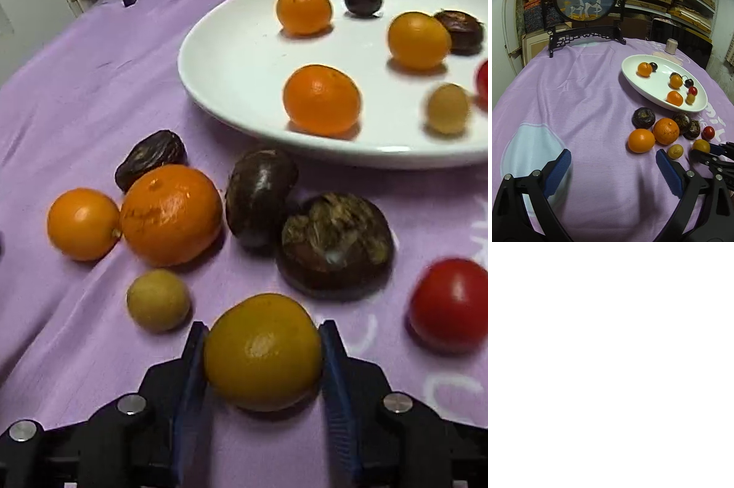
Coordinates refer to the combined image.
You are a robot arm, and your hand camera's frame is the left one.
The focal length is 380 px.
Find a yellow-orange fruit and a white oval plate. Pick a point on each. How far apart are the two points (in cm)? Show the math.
Yellow-orange fruit: pixel (264, 350), depth ≈ 9.8 cm
White oval plate: pixel (221, 80), depth ≈ 22.1 cm
Gap across the image ≈ 13.0 cm
Depth gap = 22.1 - 9.8 = 12.3 cm
Straight-line distance = sqrt(gap across the image^2 + depth gap^2) = sqrt(13.0^2 + 12.3^2) = 17.9 cm
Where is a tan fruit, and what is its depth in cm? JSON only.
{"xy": [157, 299], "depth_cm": 13.6}
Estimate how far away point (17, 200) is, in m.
0.220
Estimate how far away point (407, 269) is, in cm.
14.1
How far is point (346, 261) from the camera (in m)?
0.125
